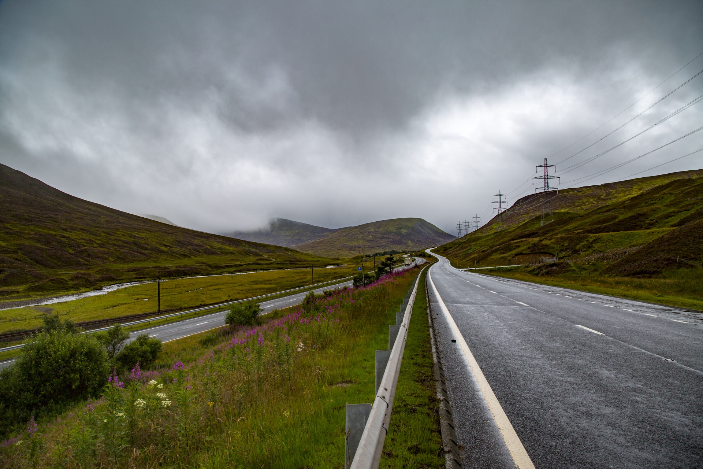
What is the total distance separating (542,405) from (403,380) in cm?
199

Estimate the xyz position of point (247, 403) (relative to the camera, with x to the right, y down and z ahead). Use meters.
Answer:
(-1.59, 2.60, 4.69)

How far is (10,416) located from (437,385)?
21.8 meters

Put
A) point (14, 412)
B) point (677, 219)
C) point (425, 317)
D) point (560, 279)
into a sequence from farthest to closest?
point (677, 219)
point (560, 279)
point (14, 412)
point (425, 317)

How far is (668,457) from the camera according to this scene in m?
2.95

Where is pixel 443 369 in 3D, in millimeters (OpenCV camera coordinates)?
(1755, 2575, 5844)

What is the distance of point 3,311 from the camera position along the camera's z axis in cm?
6084

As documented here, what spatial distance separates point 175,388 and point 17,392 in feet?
66.1

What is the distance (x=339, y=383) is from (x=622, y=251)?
44.2m

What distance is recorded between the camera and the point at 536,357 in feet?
20.7

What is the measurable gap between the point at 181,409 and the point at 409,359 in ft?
13.6

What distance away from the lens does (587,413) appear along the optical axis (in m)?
3.92

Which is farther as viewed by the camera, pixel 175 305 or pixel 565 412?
pixel 175 305

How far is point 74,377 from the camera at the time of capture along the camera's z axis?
17328mm

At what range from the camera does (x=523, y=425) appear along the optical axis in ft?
12.0

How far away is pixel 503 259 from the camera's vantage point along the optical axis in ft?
219

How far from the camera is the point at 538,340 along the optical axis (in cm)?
775

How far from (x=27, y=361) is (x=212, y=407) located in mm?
20578

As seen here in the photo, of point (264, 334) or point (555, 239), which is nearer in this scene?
point (264, 334)

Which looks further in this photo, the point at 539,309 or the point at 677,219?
the point at 677,219

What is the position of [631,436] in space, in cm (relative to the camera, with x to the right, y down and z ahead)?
(305, 221, 334)

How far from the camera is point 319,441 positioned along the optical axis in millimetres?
3377

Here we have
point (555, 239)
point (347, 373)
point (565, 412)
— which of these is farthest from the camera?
point (555, 239)
